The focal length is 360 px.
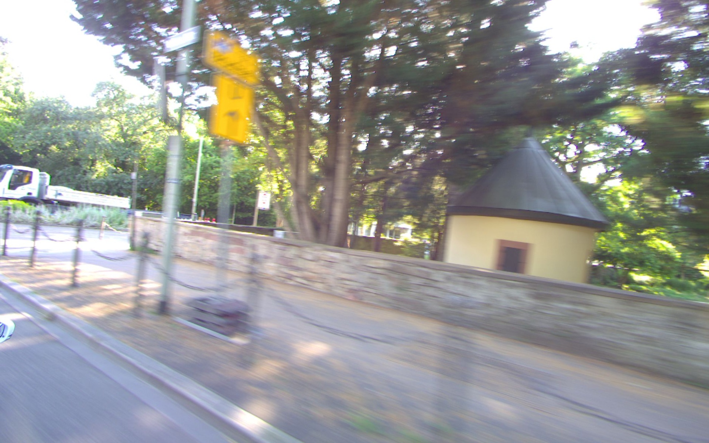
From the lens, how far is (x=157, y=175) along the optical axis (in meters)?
32.1

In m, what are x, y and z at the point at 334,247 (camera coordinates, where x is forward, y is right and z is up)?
(8.63, -0.52, -0.35)

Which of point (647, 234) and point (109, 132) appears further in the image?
point (109, 132)

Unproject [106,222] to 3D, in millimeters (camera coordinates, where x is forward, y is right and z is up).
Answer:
(20224, -13855, 483)

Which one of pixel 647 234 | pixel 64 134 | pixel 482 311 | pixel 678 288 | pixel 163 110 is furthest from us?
pixel 678 288

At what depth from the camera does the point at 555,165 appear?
1020 cm

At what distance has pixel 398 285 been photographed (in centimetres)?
628

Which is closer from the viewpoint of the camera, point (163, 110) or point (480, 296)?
point (163, 110)

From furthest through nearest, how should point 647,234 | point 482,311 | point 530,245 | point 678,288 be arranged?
point 678,288 > point 647,234 > point 530,245 > point 482,311

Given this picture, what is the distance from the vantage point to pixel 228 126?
4419 millimetres

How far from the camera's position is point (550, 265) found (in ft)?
29.6

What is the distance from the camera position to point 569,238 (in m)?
9.03

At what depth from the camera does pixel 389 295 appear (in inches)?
250

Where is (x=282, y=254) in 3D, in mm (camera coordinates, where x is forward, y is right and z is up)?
(7874, -1595, -492)

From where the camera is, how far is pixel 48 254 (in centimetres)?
921

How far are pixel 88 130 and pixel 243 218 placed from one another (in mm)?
14299

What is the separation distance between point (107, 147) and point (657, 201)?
36730 mm

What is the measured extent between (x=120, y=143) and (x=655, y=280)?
55.2m

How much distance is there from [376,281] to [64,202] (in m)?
23.1

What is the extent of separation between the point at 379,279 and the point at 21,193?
2298cm

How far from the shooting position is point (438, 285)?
19.4ft

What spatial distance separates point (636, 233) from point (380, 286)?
1309 centimetres

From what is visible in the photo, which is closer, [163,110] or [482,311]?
[163,110]
